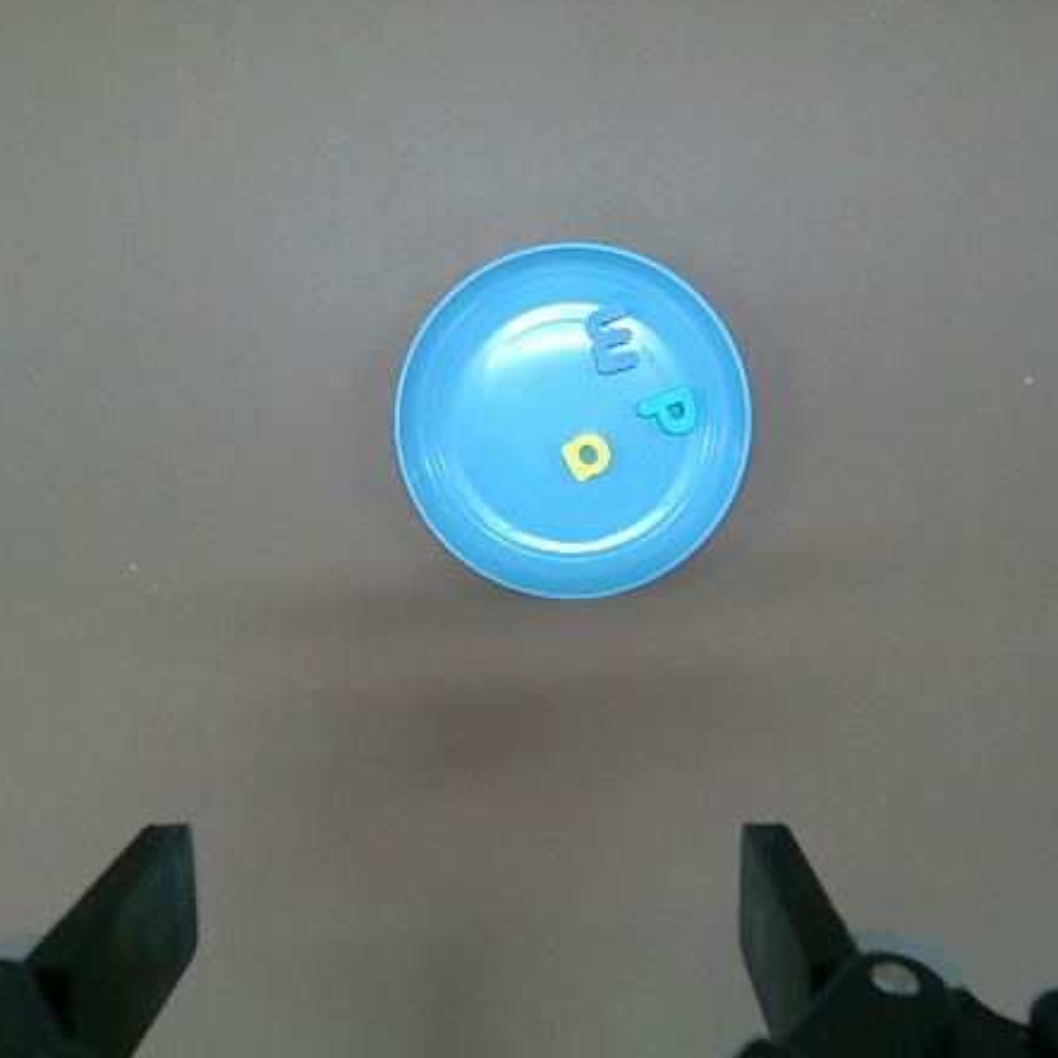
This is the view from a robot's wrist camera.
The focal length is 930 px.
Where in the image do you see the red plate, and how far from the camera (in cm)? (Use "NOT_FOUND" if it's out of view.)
NOT_FOUND
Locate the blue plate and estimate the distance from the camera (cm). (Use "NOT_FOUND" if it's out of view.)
column 499, row 424, 53 cm
